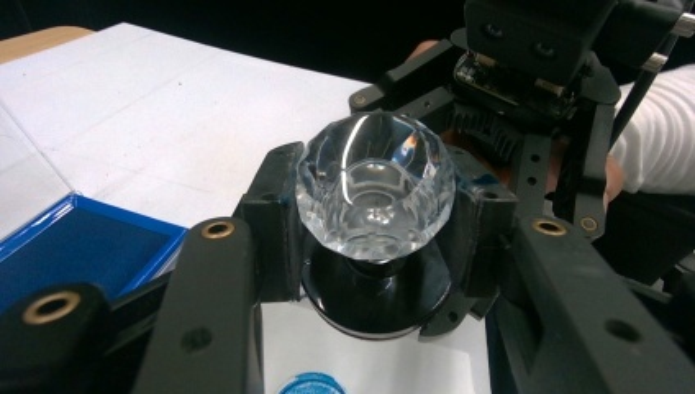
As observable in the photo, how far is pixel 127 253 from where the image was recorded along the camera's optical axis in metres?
0.202

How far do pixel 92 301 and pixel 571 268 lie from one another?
82mm

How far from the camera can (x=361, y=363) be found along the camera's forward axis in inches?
7.50

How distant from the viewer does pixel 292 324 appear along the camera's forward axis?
0.662ft

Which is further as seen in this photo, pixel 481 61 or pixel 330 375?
pixel 330 375

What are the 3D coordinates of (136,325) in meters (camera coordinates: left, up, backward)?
(0.040, -0.025, -0.067)

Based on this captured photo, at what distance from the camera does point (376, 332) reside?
10.1cm

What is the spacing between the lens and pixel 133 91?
0.368m

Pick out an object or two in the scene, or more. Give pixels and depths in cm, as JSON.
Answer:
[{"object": "stamp", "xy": [374, 192], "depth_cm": 7.8}]

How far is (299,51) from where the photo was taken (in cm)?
72.0

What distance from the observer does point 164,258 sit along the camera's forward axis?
204 mm

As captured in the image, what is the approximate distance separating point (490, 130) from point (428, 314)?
0.094 meters

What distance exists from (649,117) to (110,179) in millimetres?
374

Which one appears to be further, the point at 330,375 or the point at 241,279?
the point at 330,375

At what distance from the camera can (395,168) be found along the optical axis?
8.0 centimetres

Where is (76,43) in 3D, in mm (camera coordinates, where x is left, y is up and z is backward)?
(330, 187, -430)

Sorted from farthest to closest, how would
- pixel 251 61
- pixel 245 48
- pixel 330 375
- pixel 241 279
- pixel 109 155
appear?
pixel 245 48
pixel 251 61
pixel 109 155
pixel 330 375
pixel 241 279
